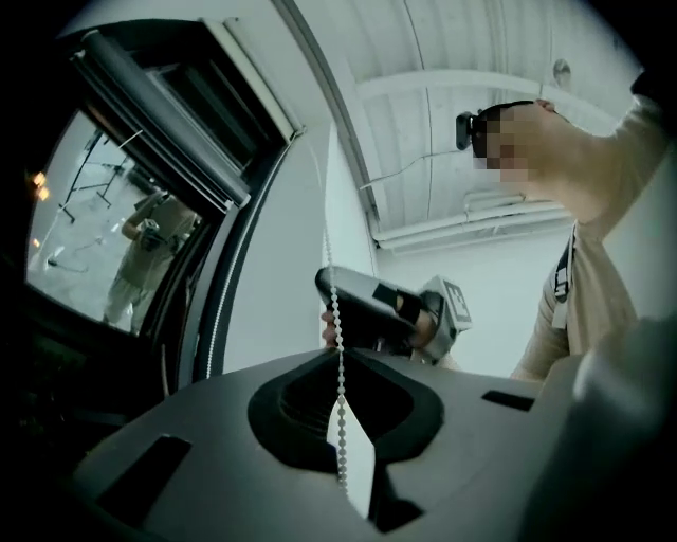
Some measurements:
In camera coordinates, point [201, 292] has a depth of 0.3 m.
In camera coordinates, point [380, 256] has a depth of 2.0 m.
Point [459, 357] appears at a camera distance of 1.2 m.
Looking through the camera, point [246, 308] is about 0.3 m away.
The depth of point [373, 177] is 1.2 m.
